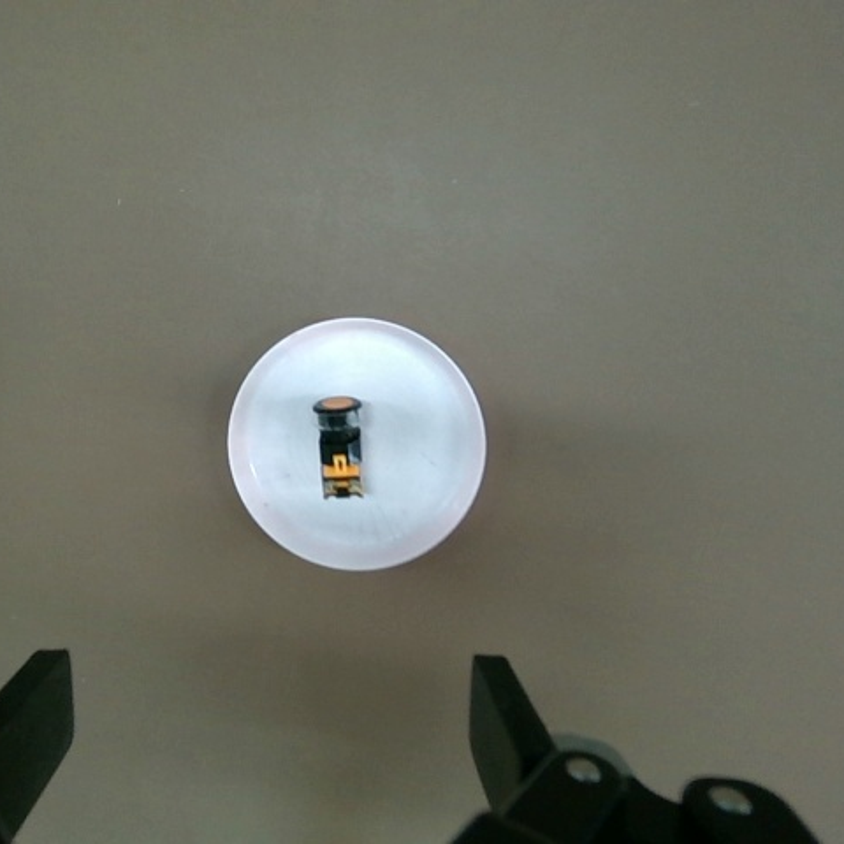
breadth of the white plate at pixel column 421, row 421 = 18.3 cm
